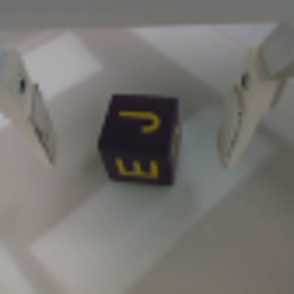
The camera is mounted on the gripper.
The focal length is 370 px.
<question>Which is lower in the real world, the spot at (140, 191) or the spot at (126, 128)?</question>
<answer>The one that's lower is the spot at (140, 191).</answer>
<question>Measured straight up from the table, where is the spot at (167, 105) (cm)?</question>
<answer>Measured up from the table, the spot at (167, 105) is at 3.5 cm.</answer>
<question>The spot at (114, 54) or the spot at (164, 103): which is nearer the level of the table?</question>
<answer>The one that's lower is the spot at (114, 54).</answer>
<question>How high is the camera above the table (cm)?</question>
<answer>The lens's height over the table is 17.0 cm.</answer>
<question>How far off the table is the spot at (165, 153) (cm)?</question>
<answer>The spot at (165, 153) is 3.2 cm above the table.</answer>
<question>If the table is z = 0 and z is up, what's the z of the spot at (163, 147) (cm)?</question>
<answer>Relative to the table, the height of the spot at (163, 147) is 3.3 cm.</answer>
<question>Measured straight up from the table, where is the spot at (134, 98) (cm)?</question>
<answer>Relative to the table, the height of the spot at (134, 98) is 3.5 cm.</answer>
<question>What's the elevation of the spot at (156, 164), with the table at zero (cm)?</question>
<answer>Measured up from the table, the spot at (156, 164) is at 2.3 cm.</answer>
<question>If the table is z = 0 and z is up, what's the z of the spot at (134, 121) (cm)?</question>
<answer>Measured up from the table, the spot at (134, 121) is at 3.4 cm.</answer>
